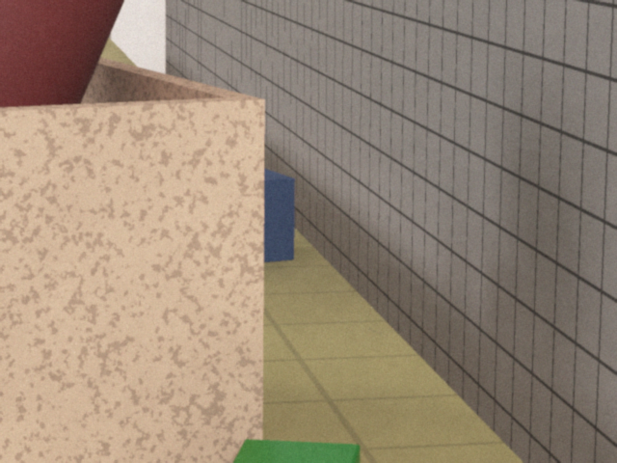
**camera distance: the surface at (339, 462) less than the surface at (264, 309)?**
yes

**97 centimetres: is the surface at (5, 101) farther than that from the camera?**
no

**how far away is the surface at (65, 99) from the camera in this shot
Round it.**
52 centimetres

**Tell me the distance between the camera and the surface at (261, 147). Round it.**
48 centimetres

